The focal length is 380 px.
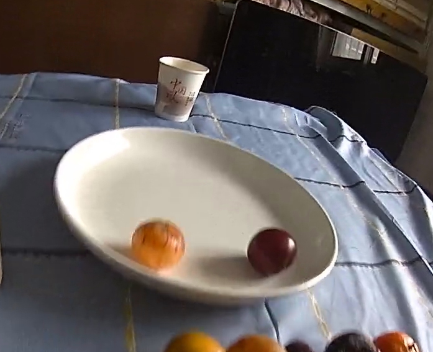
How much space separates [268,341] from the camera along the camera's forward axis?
0.212 meters

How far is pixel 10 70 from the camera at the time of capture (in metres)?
1.160

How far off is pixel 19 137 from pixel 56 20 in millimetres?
946

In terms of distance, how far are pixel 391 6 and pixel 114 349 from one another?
1.726 metres

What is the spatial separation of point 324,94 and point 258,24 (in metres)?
0.397

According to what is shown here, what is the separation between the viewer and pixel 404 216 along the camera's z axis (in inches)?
20.65

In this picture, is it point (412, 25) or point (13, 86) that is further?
point (412, 25)

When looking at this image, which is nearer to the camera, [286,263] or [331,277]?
[286,263]

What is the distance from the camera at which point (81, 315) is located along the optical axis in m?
0.228

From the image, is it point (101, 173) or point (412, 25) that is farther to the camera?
point (412, 25)

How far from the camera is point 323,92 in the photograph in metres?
1.474

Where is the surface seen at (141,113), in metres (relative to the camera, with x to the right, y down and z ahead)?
(-0.109, -0.095, 0.561)

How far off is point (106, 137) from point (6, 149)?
118mm

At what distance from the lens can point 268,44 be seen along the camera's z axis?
1329 millimetres

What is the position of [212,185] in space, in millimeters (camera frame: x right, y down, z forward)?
(-4, 10, 417)

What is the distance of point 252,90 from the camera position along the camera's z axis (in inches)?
54.94

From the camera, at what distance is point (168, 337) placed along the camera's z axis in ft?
0.767
